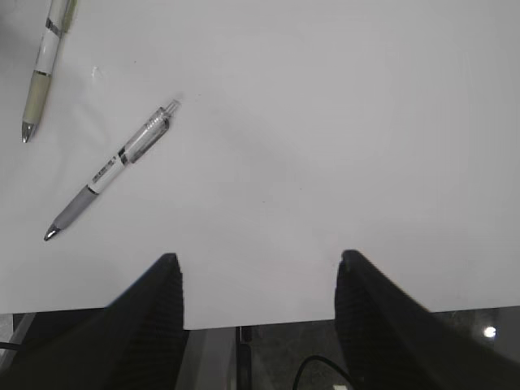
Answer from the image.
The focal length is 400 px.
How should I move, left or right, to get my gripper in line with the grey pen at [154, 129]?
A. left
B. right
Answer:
A.
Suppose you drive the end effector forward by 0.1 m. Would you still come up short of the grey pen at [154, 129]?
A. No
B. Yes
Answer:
B.
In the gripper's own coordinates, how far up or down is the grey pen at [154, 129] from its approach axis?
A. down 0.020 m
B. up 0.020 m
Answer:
A.
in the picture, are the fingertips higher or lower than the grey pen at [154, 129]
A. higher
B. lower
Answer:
B.
